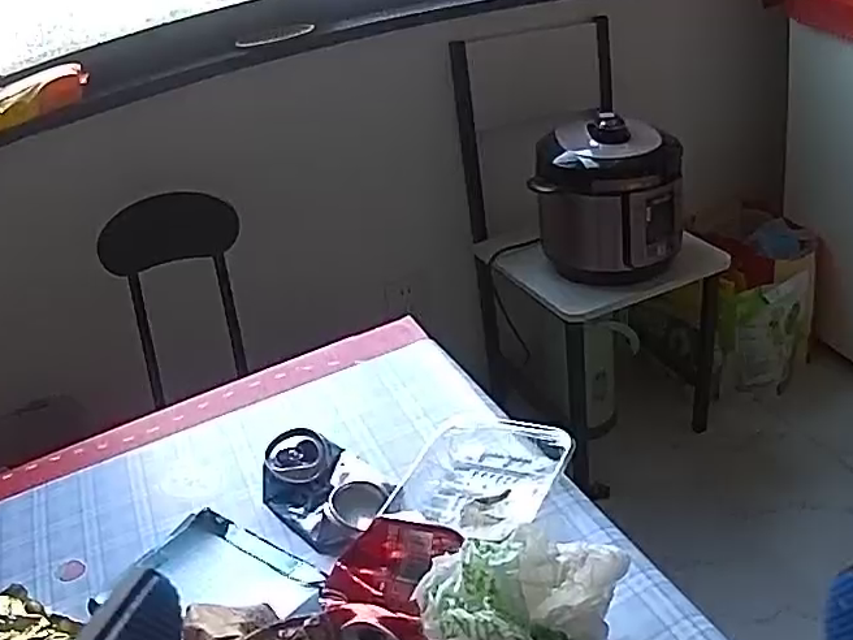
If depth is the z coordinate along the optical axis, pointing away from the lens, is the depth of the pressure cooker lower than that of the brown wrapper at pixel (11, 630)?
No
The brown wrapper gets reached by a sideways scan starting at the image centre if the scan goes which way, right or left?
Left
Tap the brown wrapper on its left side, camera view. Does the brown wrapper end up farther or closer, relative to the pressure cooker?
Closer
